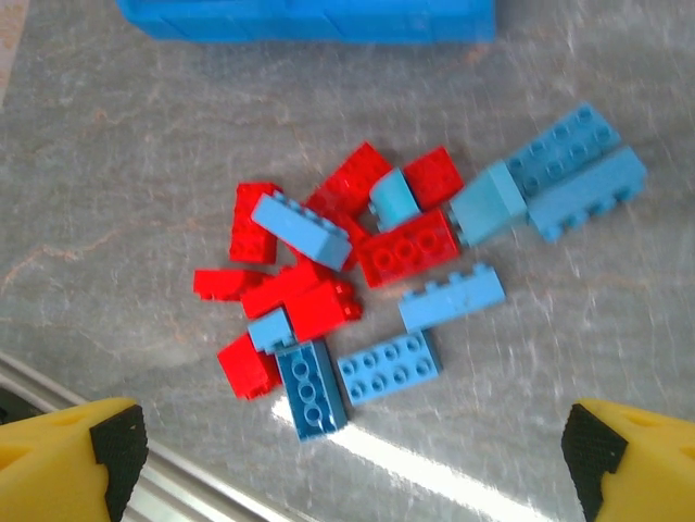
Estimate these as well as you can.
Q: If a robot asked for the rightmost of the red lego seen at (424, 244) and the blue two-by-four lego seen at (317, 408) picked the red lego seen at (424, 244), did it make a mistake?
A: No.
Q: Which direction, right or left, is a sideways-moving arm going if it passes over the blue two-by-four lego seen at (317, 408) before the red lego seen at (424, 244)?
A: Right.
